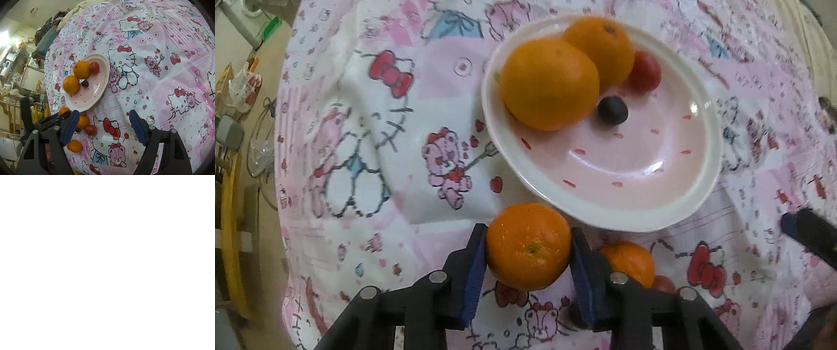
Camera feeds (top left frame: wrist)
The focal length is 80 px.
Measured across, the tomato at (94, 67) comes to 1.2 inches.
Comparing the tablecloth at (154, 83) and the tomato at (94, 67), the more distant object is the tomato.
